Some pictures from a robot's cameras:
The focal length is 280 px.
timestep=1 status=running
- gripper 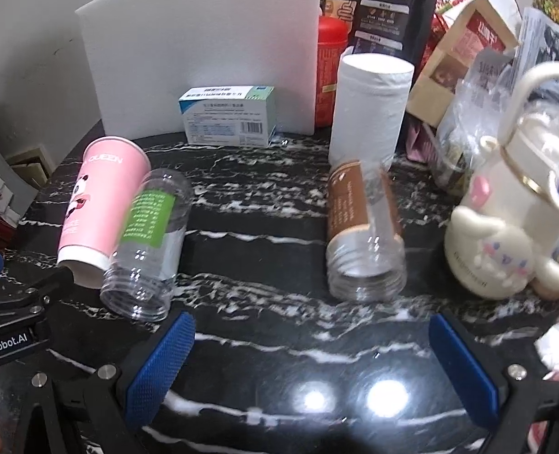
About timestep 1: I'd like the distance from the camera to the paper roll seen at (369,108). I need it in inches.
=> approx. 9.5 inches
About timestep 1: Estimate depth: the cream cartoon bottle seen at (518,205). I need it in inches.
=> approx. 5.1 inches
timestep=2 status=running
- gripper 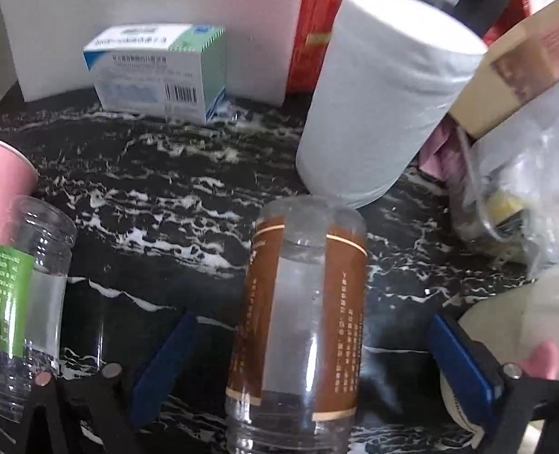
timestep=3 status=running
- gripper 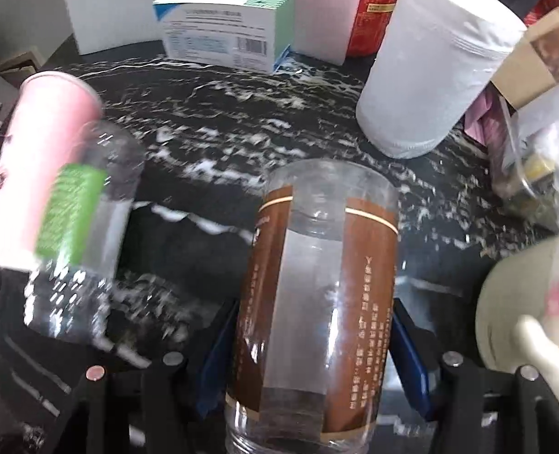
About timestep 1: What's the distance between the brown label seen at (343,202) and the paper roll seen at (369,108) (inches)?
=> approx. 4.1 inches
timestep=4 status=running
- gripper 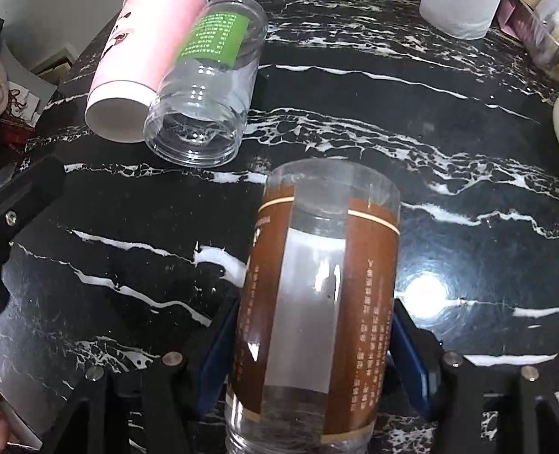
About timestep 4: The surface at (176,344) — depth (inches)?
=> approx. 5.7 inches
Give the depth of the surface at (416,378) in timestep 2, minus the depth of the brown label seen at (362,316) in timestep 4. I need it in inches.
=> 2.6 inches
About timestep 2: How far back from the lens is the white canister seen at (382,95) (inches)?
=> approx. 4.2 inches
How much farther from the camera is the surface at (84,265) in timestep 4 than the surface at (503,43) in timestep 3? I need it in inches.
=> 3.4 inches
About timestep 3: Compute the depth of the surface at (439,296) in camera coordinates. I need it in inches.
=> approx. 6.5 inches
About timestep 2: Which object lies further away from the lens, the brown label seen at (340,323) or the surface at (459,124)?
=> the surface at (459,124)
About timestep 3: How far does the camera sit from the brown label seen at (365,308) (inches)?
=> approx. 3.2 inches
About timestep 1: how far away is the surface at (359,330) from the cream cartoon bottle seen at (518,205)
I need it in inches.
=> approx. 5.8 inches
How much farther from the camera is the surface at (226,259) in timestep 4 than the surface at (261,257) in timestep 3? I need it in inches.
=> 2.3 inches
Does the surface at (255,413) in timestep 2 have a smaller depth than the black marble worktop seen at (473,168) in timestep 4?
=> yes
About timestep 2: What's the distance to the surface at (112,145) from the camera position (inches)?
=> approx. 8.0 inches
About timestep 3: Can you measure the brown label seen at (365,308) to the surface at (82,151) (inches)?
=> approx. 6.8 inches
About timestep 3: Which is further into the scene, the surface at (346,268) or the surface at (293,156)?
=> the surface at (293,156)
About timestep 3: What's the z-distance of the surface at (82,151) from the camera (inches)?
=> approx. 5.4 inches
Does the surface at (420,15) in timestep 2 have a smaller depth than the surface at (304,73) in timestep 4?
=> yes
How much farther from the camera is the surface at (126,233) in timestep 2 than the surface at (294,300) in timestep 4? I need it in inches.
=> 3.5 inches
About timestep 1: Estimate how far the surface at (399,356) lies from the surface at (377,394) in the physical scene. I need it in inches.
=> approx. 1.3 inches
